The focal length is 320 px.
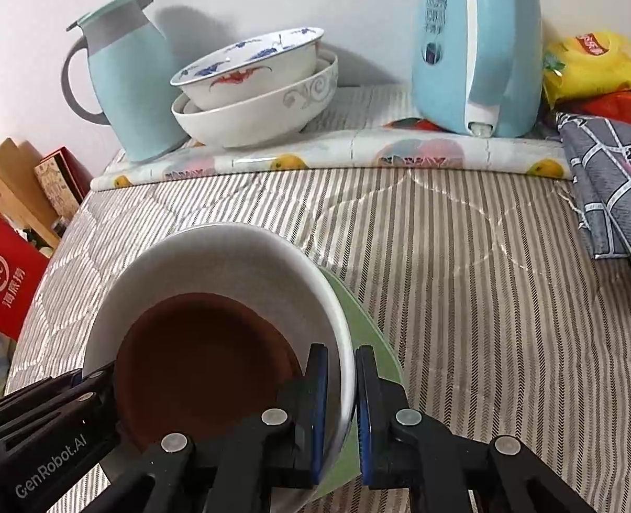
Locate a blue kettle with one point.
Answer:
(482, 40)

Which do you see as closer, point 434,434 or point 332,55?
point 434,434

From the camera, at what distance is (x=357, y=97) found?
0.38 meters

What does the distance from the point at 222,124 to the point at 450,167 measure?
214mm

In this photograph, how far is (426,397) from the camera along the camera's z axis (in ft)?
0.57

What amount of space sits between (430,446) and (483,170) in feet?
0.87

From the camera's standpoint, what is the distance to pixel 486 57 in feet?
0.56

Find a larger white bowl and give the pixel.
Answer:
(256, 119)

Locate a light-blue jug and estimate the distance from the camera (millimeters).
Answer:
(130, 88), 320 millimeters

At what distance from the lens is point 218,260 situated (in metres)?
0.14

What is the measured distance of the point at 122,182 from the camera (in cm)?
37.4

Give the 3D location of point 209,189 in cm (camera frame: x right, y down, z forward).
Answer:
(-11.6, -7.3, 33.3)

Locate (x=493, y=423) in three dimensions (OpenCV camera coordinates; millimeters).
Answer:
(105, 100, 153)

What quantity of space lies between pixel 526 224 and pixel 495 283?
6.8cm

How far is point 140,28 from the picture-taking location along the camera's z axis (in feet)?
0.94

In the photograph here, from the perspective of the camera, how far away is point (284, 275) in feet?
0.42

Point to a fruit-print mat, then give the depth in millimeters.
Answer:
[334, 156], 288 millimeters

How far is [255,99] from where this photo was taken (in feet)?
0.85

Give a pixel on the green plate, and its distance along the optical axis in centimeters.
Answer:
[371, 334], 14.7 centimeters

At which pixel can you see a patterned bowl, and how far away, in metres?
[251,67], 0.251 metres

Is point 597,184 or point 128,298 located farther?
point 597,184

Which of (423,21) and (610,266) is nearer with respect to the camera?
(610,266)

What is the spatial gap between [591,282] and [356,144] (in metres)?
0.23
